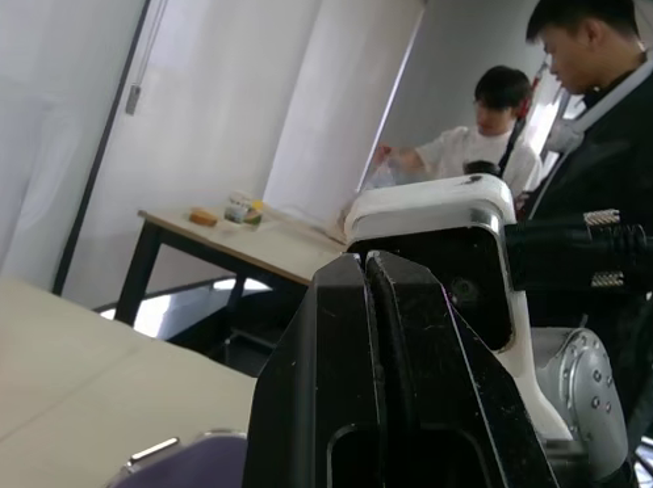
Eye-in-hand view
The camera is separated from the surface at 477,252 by 13.8 cm.
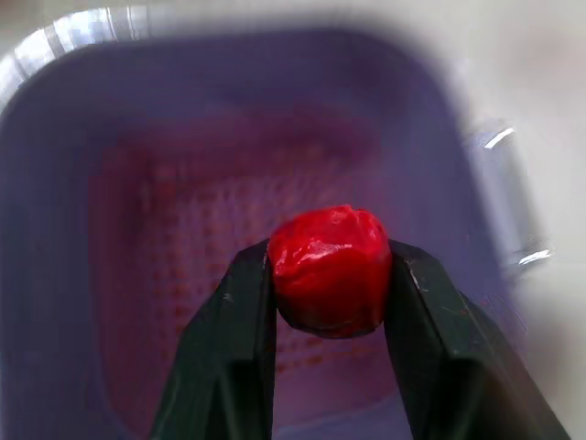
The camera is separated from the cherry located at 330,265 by 7.2 cm.
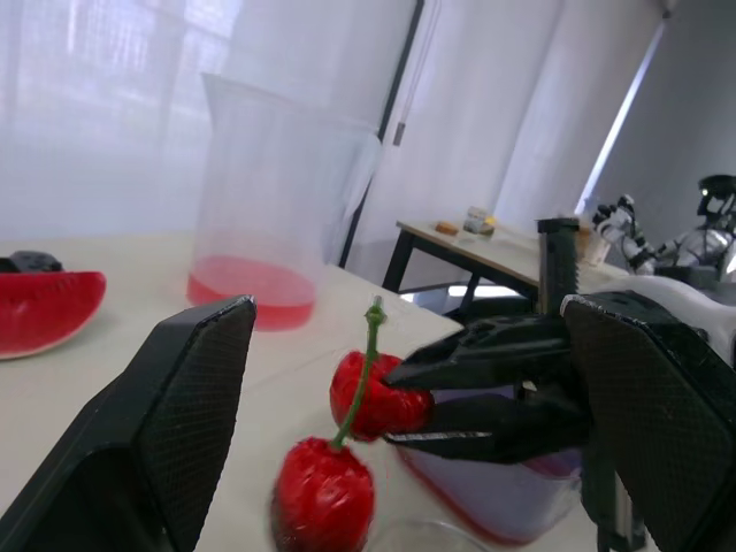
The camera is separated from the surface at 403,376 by 12.1 cm.
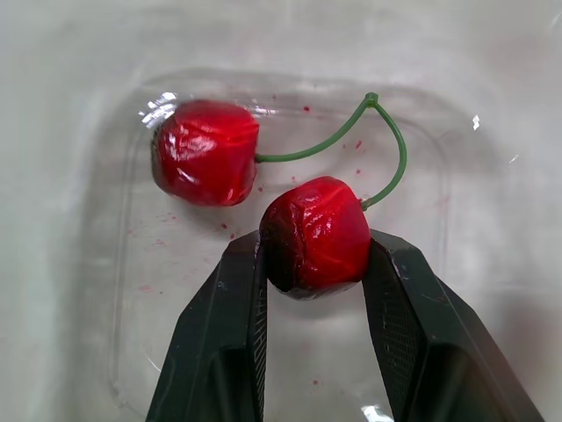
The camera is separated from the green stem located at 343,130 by 11.0 cm.
